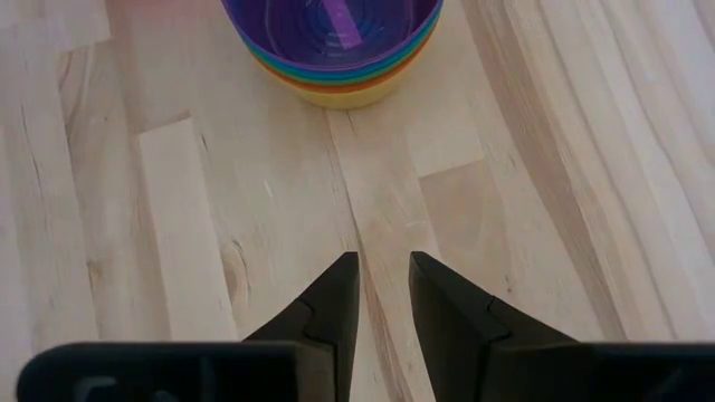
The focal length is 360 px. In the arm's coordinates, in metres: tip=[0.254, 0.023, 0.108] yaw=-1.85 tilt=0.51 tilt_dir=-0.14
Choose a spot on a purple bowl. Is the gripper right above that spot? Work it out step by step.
Purple bowl: pixel (316, 35)
Where the gripper would land: (387, 259)
Gap right in the picture ≈ -0.042 m
Gap up in the picture ≈ 0.135 m
Picture right, in the arm's axes = (cos(yaw), sin(yaw)) = (cos(-1.85), sin(-1.85)) = (-0.276, -0.961)
Picture up, in the arm's axes = (-sin(yaw), cos(yaw)) = (0.961, -0.276)
Move = gap right × picture right + gap up × picture up = -0.042 × (-0.276, -0.961) + 0.135 × (0.961, -0.276) = (0.141, 0.003) m
Target = tip + move = (0.254, 0.023) + (0.141, 0.003) = (0.395, 0.026) m
Length of the move = √(0.141² + 0.003²) = 0.141 m
Lined up (within 0.02 m)? 0.141 ≥ 0.02, so no
